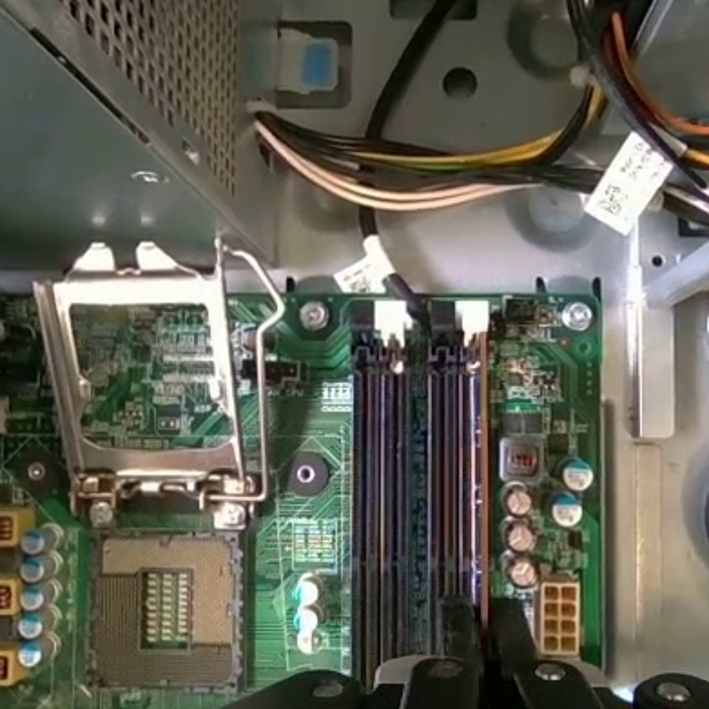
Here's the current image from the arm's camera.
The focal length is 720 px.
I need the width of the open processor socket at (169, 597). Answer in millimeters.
~39 millimeters
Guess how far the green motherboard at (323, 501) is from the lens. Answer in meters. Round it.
~0.20 meters
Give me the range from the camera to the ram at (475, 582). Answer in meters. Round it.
~0.18 meters
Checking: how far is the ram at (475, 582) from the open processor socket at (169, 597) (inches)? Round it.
~3 inches
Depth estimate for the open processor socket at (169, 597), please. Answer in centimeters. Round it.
~19 centimeters
